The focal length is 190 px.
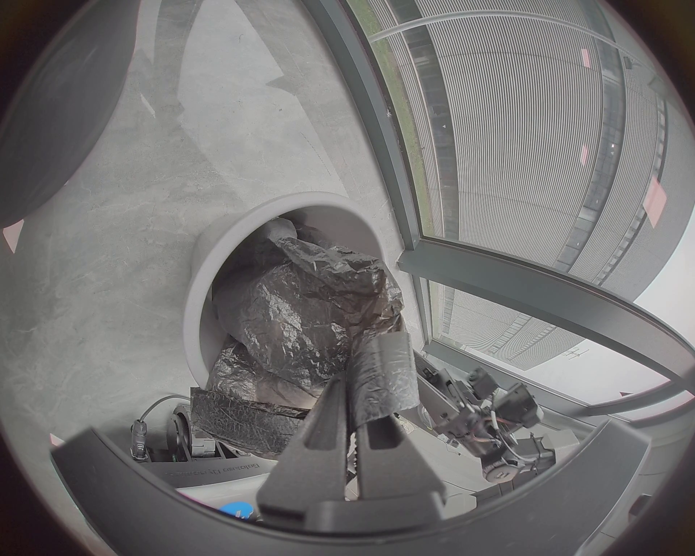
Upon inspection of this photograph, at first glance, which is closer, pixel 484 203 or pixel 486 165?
pixel 486 165

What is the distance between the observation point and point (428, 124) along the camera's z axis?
0.389m

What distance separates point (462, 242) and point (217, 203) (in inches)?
31.02

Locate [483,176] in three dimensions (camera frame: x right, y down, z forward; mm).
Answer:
(383, -290, 417)

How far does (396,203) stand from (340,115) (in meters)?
0.338

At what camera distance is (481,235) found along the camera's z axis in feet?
1.916

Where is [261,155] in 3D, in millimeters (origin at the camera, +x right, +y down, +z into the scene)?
(-152, -219, 278)

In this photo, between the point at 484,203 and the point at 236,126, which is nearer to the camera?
the point at 236,126

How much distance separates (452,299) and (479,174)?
894 mm

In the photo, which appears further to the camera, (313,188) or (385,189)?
(385,189)

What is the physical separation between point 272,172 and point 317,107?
0.183 meters

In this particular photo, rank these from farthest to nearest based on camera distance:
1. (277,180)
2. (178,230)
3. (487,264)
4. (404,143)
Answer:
(487,264)
(404,143)
(277,180)
(178,230)

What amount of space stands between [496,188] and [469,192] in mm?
85

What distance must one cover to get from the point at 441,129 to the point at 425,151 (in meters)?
0.088

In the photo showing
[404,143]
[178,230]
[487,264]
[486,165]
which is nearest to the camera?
[178,230]

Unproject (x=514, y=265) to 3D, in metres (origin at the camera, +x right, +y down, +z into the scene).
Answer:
(0.605, -0.048, 0.540)

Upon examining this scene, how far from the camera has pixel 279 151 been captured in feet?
0.978

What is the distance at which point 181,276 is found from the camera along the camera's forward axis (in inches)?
9.71

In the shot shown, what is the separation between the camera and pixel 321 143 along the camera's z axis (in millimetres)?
353

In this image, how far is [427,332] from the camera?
5.142ft

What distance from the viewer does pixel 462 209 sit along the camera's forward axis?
1.816ft

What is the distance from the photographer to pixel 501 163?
0.353m

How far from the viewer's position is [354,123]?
39.1 cm
